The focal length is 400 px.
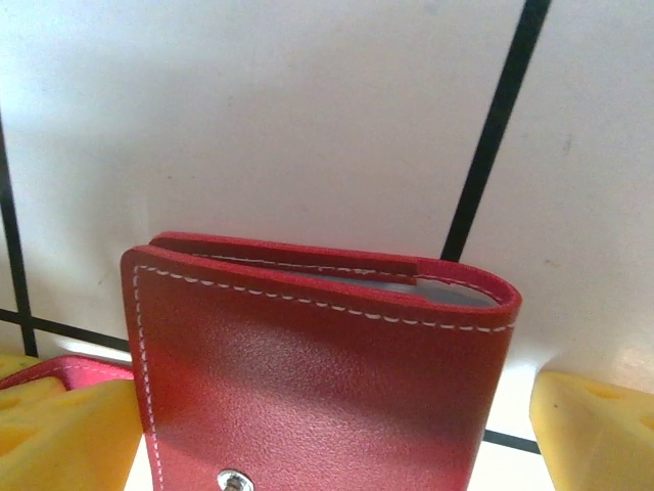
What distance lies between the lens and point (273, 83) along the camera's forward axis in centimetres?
7.3

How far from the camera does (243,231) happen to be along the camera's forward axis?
0.283 ft

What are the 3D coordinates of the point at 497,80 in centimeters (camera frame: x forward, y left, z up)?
(6.8, -2.9, 2.9)

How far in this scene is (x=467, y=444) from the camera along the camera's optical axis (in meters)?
0.077

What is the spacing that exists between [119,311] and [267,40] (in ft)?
0.239

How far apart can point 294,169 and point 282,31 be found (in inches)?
0.95

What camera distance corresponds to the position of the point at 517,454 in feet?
0.329

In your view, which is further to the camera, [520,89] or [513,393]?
[513,393]

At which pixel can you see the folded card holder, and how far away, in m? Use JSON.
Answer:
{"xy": [318, 349], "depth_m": 0.073}

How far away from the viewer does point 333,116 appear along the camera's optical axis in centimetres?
7.4

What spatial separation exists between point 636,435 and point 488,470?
0.165ft

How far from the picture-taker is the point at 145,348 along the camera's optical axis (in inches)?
3.32

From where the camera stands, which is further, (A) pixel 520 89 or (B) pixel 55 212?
(B) pixel 55 212

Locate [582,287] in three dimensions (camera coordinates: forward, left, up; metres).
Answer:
(0.080, -0.051, -0.008)

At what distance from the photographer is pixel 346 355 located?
7.3 cm

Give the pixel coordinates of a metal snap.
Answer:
(236, 479)

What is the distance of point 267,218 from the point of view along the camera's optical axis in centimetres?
8.4
